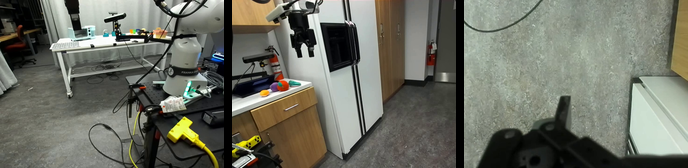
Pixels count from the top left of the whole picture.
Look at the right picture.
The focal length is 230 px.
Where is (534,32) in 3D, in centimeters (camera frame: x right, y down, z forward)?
(-22.8, -28.1, 126.7)

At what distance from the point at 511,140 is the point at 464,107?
4.876 feet

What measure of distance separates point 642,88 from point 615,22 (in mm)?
383

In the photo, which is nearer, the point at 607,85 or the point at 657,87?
the point at 657,87

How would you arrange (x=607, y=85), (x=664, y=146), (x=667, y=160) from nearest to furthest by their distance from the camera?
(x=667, y=160)
(x=664, y=146)
(x=607, y=85)

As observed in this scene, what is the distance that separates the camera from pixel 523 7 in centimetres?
122.1

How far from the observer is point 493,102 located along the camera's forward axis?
142.4 centimetres

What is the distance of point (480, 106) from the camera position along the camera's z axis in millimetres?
1436

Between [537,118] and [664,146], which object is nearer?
[664,146]

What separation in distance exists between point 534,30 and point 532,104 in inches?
17.76

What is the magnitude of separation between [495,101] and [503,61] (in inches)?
10.42

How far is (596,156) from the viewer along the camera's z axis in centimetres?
8.9

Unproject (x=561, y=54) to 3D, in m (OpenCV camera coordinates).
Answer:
(-0.082, -0.170, 1.301)

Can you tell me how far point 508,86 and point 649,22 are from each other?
2.904 feet

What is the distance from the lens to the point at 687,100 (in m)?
0.982

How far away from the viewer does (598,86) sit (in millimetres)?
1360

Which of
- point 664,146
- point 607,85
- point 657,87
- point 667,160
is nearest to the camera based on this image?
point 667,160

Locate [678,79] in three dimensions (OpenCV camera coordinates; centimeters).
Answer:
(55.9, -2.7, 123.8)

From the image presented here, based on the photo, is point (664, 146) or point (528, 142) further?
point (664, 146)

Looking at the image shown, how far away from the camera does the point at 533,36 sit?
4.180ft

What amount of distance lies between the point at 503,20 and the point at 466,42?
248mm

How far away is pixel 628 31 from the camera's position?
4.063 ft

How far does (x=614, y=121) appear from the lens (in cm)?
143.7
